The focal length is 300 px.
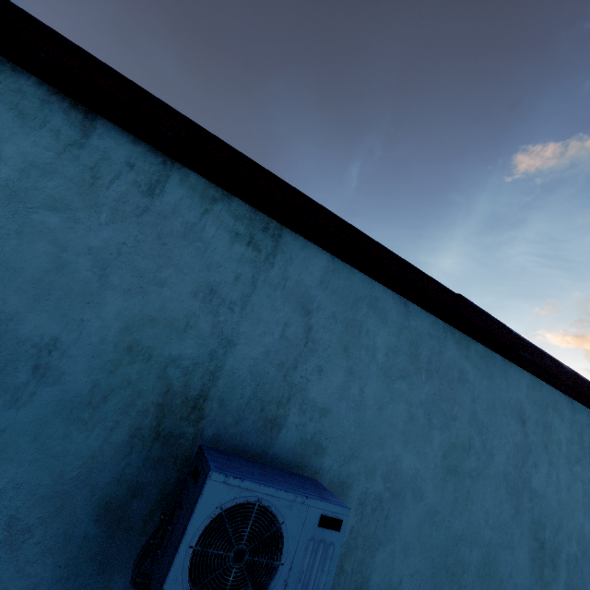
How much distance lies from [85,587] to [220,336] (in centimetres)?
128

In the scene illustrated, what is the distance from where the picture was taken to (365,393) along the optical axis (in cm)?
215

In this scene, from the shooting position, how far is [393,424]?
2.21 meters

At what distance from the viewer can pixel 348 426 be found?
80.8 inches

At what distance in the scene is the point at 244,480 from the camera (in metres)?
1.32

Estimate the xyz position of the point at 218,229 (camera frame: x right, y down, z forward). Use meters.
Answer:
(-0.49, -0.42, 1.90)

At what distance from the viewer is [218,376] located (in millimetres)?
1751

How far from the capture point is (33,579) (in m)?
1.29

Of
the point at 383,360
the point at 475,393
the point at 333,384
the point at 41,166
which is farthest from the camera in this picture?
the point at 475,393

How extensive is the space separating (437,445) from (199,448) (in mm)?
1857

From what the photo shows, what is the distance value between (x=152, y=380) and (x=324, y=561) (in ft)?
4.06

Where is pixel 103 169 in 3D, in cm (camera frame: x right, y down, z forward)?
(-109, -71, 168)

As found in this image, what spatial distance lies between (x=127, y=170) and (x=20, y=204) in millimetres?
543

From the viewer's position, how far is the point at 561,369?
3.10 meters

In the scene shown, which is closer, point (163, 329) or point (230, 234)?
point (163, 329)

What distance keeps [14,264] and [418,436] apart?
9.13 ft

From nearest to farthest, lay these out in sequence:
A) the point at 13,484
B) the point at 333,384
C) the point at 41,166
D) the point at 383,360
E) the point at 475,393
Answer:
the point at 13,484, the point at 41,166, the point at 333,384, the point at 383,360, the point at 475,393

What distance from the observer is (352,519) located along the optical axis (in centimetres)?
195

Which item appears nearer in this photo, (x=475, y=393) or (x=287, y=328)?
(x=287, y=328)

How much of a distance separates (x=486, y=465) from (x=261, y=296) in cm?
244

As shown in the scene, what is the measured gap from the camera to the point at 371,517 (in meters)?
2.01

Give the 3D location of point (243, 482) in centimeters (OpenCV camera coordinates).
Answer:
(-23, 84, 132)

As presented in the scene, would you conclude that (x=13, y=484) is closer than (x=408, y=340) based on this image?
Yes
